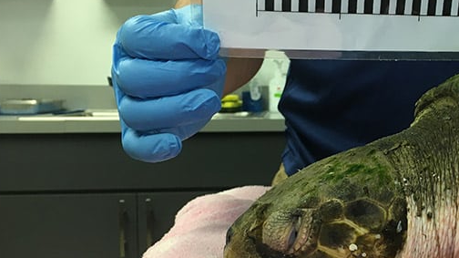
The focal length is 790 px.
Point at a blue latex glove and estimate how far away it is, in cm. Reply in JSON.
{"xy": [166, 81], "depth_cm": 50.5}
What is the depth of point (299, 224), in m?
0.457
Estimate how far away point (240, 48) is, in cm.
48.3
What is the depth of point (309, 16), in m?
0.480
